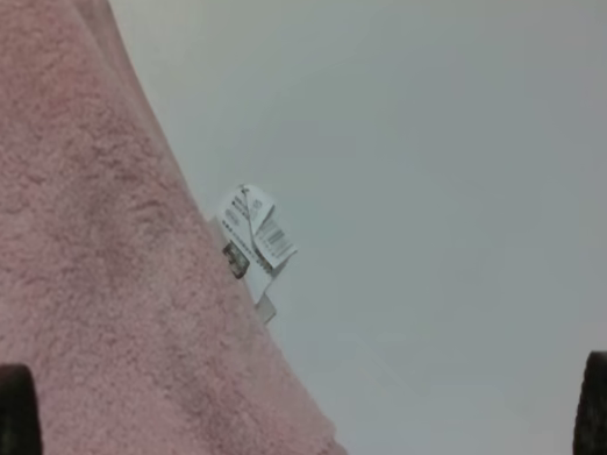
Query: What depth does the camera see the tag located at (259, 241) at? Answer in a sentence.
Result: Seen from the camera, the tag located at (259, 241) lies at a depth of 9.1 inches.
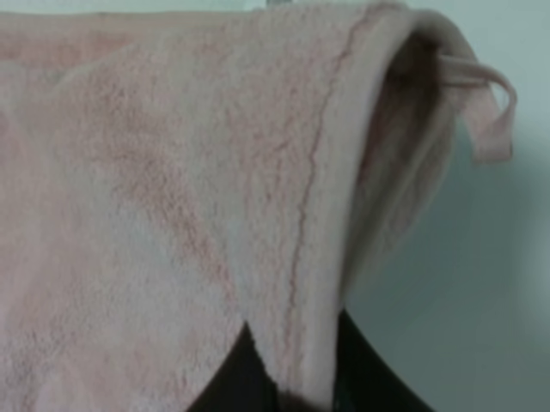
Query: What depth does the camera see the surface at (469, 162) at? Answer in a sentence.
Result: Seen from the camera, the surface at (469, 162) lies at a depth of 9.5 inches.
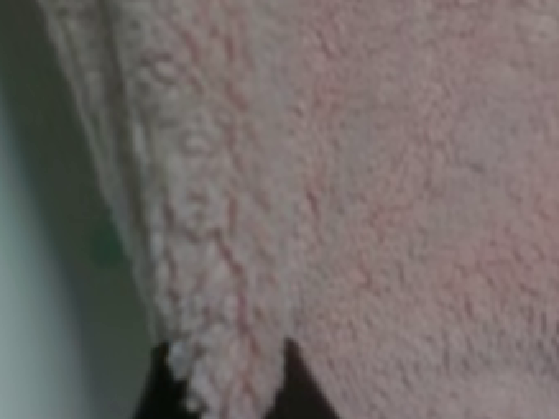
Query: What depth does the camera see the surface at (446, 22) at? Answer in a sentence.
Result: Seen from the camera, the surface at (446, 22) lies at a depth of 6.5 inches.
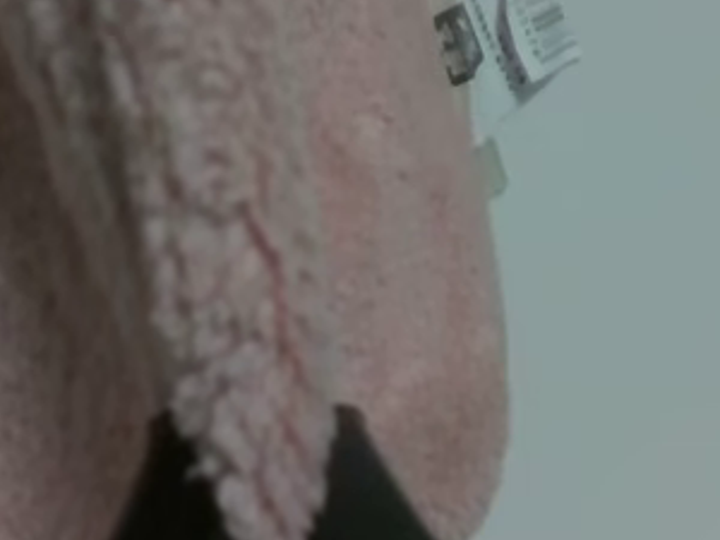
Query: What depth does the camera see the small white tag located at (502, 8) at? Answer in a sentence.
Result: Seen from the camera, the small white tag located at (502, 8) lies at a depth of 8.5 inches.
